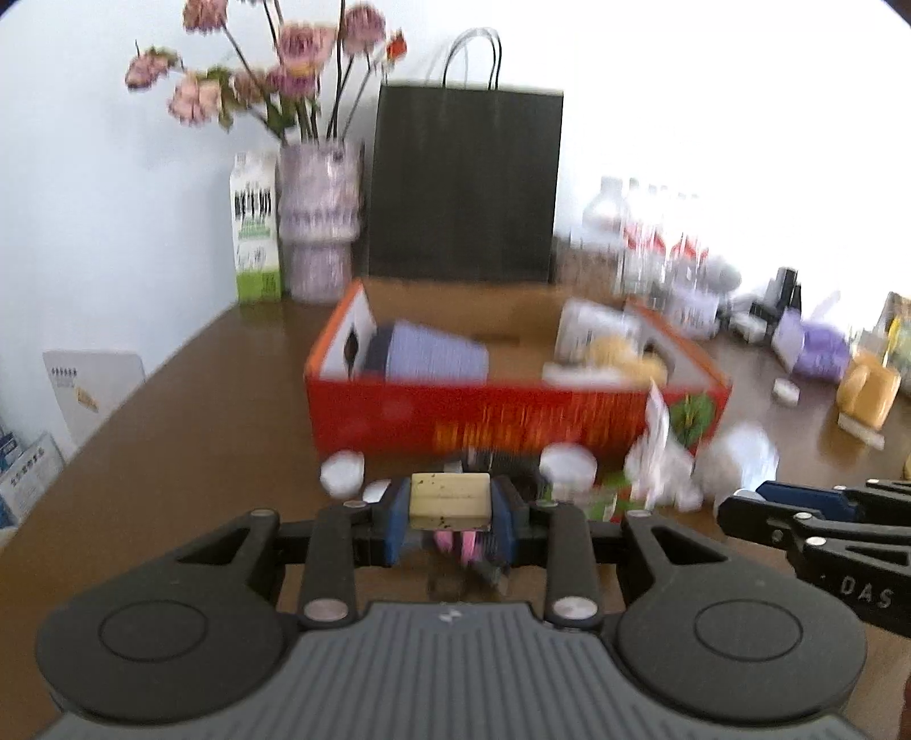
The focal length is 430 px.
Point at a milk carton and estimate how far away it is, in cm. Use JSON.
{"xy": [254, 198], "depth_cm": 54.4}
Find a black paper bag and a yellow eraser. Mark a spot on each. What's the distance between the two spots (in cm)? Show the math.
Black paper bag: pixel (463, 191), depth: about 53.8 cm
Yellow eraser: pixel (454, 502), depth: about 12.9 cm
Gap across the image: about 29.6 cm
Depth gap = 53.8 - 12.9 = 40.9 cm
Distance = sqrt(gap across the image^2 + depth gap^2) = sqrt(29.6^2 + 40.9^2) = 50.5 cm
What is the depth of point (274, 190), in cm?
54.7
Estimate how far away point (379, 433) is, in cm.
29.4
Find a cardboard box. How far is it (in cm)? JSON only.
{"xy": [513, 412], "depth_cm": 28.8}
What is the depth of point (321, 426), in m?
0.290
